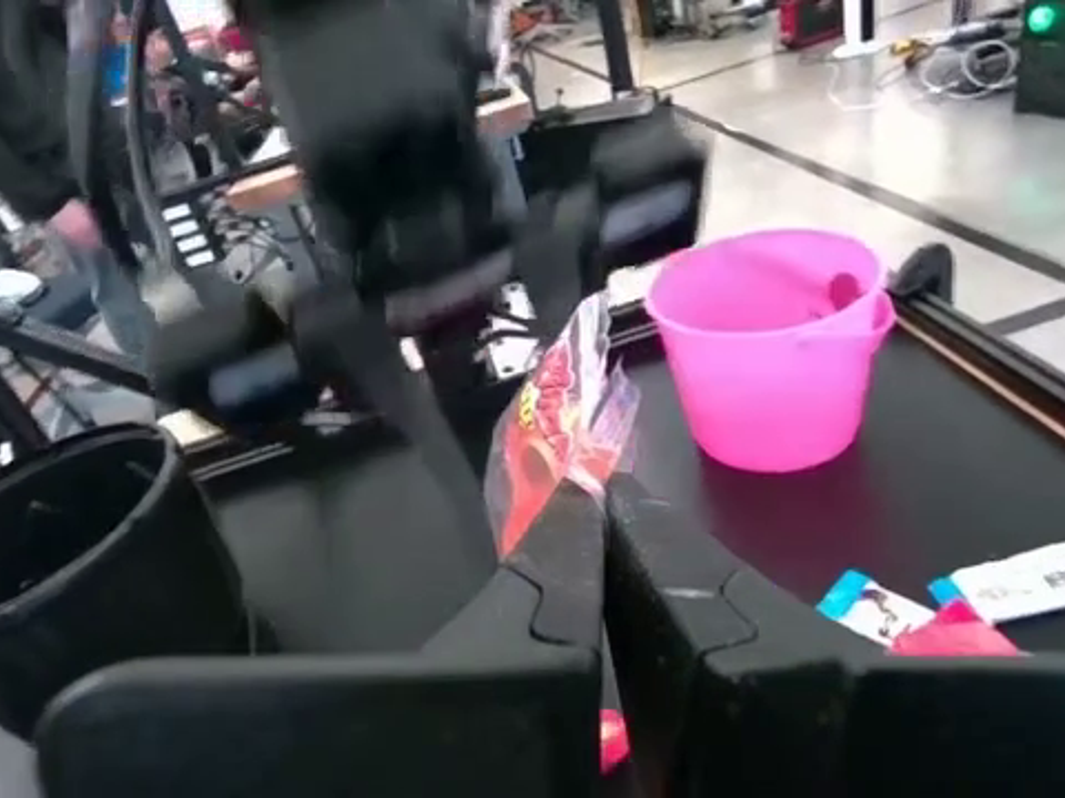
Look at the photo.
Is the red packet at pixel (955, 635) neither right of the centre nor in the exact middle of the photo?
no

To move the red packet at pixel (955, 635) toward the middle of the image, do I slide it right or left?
left

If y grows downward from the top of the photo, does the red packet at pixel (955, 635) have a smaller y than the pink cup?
no

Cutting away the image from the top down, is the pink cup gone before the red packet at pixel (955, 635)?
yes

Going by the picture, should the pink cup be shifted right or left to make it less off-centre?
left

